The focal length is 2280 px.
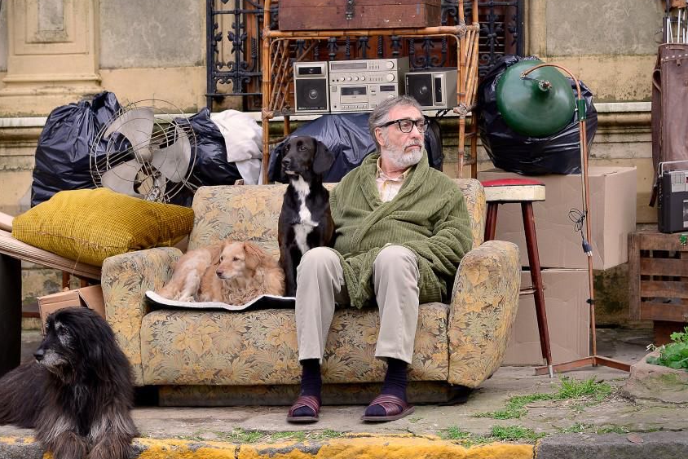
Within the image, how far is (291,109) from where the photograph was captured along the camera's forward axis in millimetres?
13552

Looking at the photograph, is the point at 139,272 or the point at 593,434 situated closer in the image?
the point at 593,434

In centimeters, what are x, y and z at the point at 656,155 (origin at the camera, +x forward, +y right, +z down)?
(1304, 178, -42)

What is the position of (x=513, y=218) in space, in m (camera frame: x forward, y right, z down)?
(12.03, 0.89, -0.06)

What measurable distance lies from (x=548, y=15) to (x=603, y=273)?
5.49 ft

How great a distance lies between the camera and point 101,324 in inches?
337

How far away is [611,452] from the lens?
322 inches

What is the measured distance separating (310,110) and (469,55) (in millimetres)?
982

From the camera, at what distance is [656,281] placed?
1225 centimetres

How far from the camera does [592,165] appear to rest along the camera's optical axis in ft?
45.2

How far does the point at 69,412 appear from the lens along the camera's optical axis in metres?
8.57

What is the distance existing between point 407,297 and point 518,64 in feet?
9.88

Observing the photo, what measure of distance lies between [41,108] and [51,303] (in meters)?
5.15

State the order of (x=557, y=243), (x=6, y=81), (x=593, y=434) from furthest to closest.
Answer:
(x=6, y=81), (x=557, y=243), (x=593, y=434)

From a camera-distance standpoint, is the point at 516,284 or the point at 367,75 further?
the point at 367,75

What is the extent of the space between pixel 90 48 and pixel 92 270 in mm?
4438

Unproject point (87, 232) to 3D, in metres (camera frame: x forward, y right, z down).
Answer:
(10.46, -1.18, 0.01)

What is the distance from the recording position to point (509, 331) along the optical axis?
32.4ft

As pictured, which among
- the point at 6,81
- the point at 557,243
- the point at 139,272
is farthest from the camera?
the point at 6,81

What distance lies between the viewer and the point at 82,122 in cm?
1343

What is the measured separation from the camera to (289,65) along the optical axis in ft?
46.6

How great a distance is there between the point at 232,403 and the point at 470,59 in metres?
3.35

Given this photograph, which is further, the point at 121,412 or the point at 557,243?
the point at 557,243
